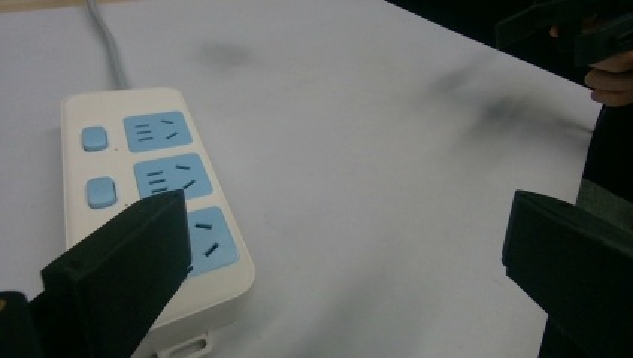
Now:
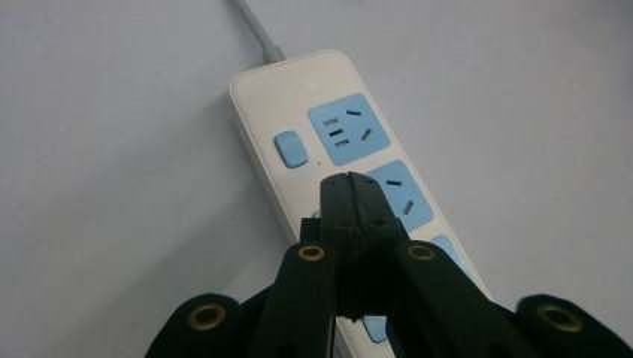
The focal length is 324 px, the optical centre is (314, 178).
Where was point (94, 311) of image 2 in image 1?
out of view
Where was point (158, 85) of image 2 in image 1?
[17, 111]
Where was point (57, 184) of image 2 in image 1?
out of view
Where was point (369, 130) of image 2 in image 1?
[176, 133]
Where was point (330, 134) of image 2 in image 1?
[137, 133]
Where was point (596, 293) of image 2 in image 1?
[411, 294]
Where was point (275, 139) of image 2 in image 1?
[82, 131]
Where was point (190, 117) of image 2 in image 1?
[34, 132]
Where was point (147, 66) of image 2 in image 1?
[14, 99]
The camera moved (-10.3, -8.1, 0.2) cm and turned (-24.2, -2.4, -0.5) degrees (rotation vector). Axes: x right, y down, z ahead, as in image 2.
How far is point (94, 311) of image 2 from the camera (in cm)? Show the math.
Match in image 1: out of view, so can't triangulate
Estimated depth: about 14.3 cm
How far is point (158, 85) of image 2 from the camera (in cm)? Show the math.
Match in image 1: (17, 111)
Lens distortion: small
Without the rotation = (17, 111) rotated by (24.2, 2.4, 0.5) degrees = (-14, -53)
Parallax in x = -14 - 158 = -172 px
Pixels from centre = -14 - 314 = -328 px
Depth = (focal length * move right - pixels from centre * move ahead) / parallax = (324 * (-10.3) - (-328) * 0.2) / (-172) = (-3337.2 - (-65.6)) / (-172) = -3271.6 / (-172) = 19.0 cm
